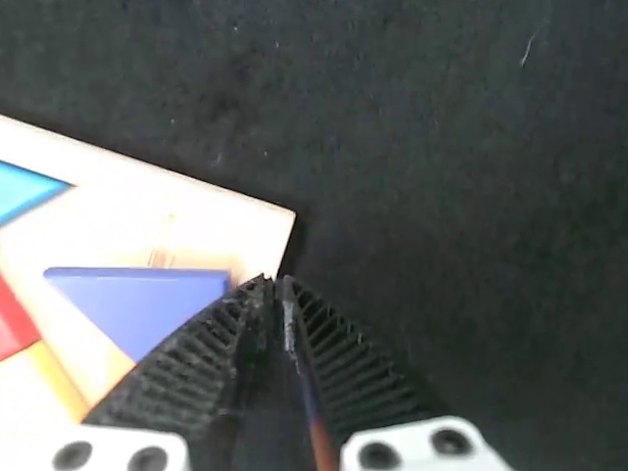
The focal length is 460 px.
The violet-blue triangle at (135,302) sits 5.1 in from the camera.
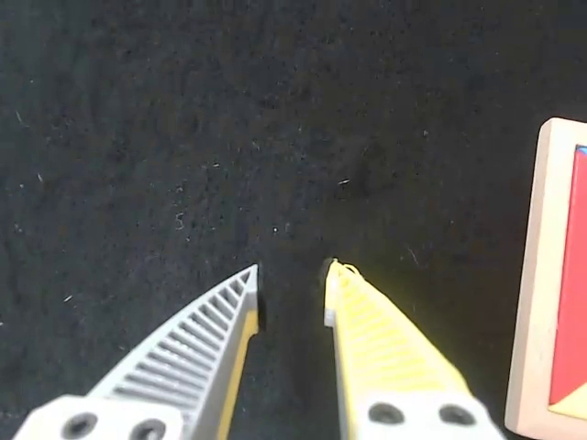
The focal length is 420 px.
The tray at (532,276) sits 6.2 in from the camera.
